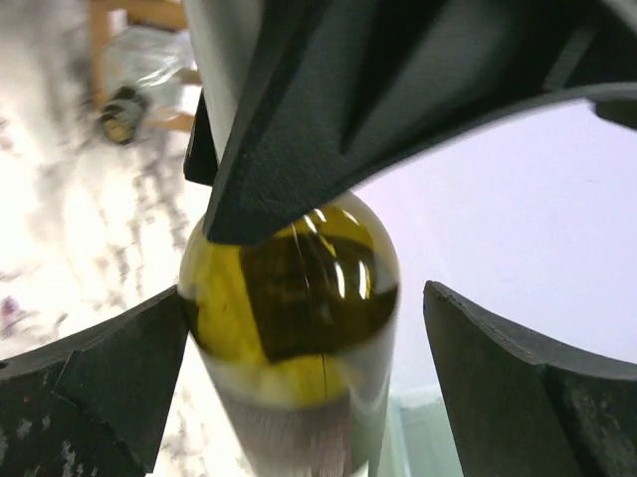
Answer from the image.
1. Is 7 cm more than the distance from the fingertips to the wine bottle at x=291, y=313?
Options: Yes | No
Yes
